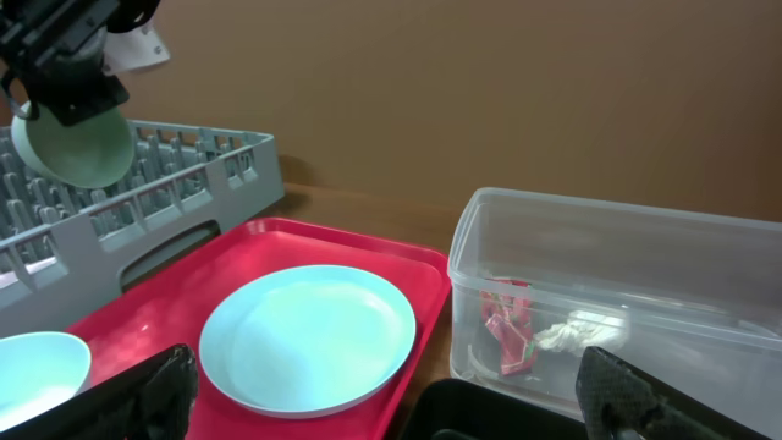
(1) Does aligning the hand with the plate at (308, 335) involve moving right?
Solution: no
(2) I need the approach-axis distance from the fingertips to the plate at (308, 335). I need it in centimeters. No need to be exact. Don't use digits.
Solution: twenty-one centimetres
